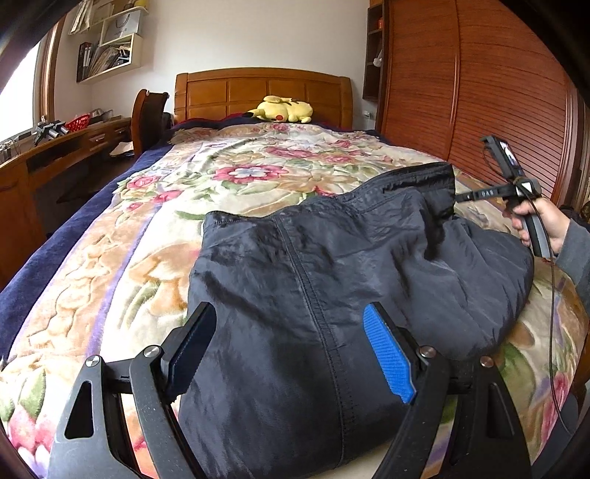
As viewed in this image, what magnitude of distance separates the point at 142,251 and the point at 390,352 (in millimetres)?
331

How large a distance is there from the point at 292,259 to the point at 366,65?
2148 mm

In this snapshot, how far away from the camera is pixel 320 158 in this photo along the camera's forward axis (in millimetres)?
791

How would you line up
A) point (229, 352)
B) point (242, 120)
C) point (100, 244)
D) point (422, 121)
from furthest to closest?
point (242, 120) → point (422, 121) → point (100, 244) → point (229, 352)

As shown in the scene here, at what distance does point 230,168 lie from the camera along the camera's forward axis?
0.622 metres

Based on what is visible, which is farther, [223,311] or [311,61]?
[311,61]

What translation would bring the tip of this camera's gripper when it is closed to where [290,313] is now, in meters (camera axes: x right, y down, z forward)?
(0.000, 0.013, 0.033)

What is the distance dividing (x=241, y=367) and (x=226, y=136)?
123.8 centimetres

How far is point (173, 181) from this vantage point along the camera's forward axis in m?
0.540

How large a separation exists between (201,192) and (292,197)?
0.651 ft

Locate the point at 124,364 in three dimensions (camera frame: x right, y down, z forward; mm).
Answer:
(-62, 44, 60)

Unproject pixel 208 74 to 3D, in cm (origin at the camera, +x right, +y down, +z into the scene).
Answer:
(-61.1, -129.7, 125.7)

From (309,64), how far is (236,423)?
2079mm

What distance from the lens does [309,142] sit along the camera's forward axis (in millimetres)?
1104

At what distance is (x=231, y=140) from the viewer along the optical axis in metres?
1.024

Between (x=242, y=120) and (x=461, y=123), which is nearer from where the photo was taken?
(x=461, y=123)

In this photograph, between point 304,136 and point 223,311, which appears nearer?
point 223,311

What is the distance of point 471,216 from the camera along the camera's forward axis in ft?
1.506

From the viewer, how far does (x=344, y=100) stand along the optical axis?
158.5cm

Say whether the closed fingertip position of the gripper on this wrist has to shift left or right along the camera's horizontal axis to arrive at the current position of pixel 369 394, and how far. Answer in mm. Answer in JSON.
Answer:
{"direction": "right", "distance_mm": 47}

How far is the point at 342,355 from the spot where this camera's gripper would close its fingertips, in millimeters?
48

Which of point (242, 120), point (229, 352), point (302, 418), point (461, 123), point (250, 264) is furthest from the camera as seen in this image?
point (242, 120)

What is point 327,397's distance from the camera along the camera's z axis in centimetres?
11.0

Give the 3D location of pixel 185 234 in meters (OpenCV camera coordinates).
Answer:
(-0.161, -0.020, 0.324)

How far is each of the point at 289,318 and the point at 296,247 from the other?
88 mm

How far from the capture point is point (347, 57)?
4.635 feet

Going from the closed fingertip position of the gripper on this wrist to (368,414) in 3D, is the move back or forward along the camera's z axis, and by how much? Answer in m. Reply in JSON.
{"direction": "back", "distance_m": 0.032}
